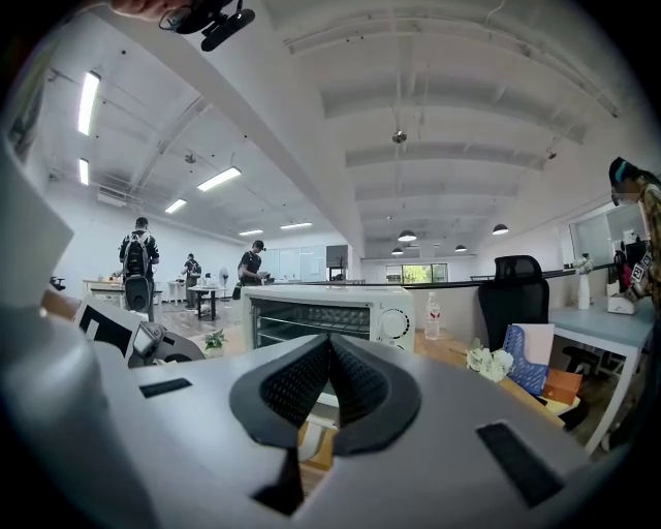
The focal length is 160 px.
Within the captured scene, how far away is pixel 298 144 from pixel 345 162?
7.170 ft

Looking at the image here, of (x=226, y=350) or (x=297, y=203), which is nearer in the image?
(x=226, y=350)

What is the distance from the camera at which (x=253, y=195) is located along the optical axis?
167.04 inches

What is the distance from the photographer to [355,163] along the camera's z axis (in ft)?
10.238

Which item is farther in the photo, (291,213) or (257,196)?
(291,213)

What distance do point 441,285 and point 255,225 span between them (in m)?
6.505

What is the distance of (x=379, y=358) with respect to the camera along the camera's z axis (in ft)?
0.242

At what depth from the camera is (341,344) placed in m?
0.093

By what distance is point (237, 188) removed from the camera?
378.7cm

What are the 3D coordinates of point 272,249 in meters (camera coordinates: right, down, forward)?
(-2.307, -0.417, 5.865)

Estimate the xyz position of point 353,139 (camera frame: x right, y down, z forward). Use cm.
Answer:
(43.7, -234.1, 258.8)

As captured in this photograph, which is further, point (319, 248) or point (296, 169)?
point (319, 248)

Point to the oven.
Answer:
(331,309)

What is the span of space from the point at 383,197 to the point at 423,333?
4307 millimetres

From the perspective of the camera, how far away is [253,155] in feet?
9.061

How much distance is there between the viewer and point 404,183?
375.4 centimetres

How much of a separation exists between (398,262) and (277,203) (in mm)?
4894

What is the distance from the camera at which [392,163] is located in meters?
3.103
